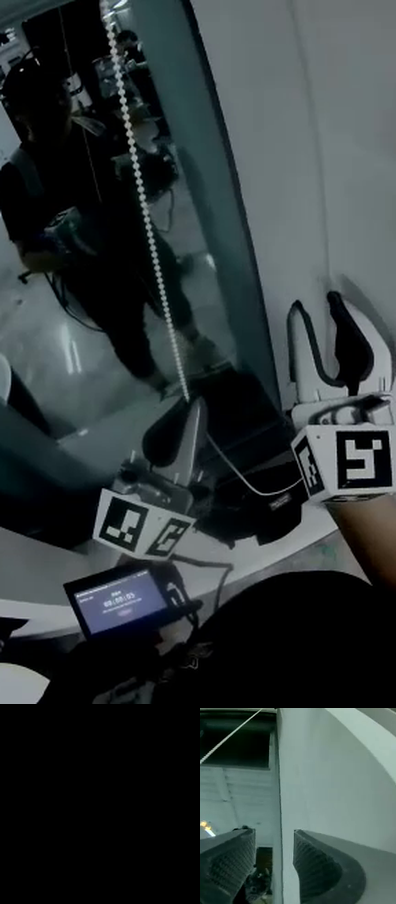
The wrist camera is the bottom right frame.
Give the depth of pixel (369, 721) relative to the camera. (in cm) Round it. 13 centimetres
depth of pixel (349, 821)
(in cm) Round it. 10 centimetres
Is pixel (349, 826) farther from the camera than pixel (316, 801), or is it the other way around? Pixel (316, 801)
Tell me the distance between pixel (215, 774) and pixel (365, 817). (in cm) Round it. 240 centimetres
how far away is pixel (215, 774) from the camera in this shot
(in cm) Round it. 185 centimetres
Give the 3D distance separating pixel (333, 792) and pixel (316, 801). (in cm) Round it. 4 centimetres
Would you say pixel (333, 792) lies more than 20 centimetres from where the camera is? No
